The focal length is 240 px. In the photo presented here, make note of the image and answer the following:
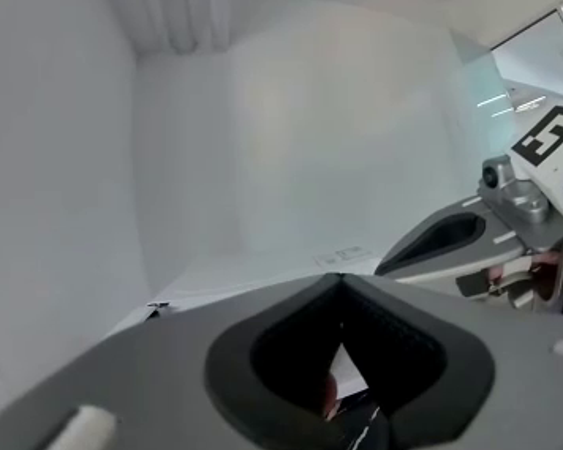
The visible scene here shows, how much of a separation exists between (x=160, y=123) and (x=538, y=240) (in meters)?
1.416

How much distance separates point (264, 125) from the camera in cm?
121.0

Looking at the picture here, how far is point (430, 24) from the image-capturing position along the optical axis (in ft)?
4.340

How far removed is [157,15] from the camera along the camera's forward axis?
850 millimetres

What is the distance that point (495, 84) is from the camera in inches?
56.62

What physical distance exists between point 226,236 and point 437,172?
1372 mm

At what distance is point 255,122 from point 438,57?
5.386ft

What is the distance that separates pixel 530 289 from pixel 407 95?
165.8cm

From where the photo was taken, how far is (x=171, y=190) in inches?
46.39

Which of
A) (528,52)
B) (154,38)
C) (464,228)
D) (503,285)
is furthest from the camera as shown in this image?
(528,52)

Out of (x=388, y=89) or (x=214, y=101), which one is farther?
(x=388, y=89)

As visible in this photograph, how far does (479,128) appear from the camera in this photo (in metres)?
1.419

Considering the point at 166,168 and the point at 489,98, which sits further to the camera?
the point at 489,98

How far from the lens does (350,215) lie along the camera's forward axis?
1291 mm

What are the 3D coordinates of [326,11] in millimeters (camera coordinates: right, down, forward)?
(248, -1477, 1216)

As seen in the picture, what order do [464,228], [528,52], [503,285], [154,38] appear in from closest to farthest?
[503,285], [464,228], [154,38], [528,52]

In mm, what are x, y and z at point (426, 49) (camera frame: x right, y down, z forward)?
(1133, -1380, 1324)

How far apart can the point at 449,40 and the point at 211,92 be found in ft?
6.950

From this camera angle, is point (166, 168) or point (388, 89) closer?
point (166, 168)

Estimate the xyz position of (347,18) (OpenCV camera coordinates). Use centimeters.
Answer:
(40.9, -146.4, 123.5)

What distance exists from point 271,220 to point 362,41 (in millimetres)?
1364

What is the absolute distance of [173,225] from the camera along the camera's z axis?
118.9 cm

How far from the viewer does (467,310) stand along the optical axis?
0.067 meters
